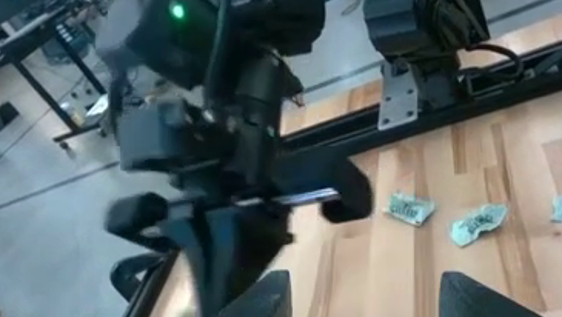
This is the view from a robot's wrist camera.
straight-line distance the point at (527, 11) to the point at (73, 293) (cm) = 255
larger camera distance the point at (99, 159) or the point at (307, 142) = point at (99, 159)
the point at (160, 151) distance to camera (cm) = 28
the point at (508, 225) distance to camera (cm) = 41
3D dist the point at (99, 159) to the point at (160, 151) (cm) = 376
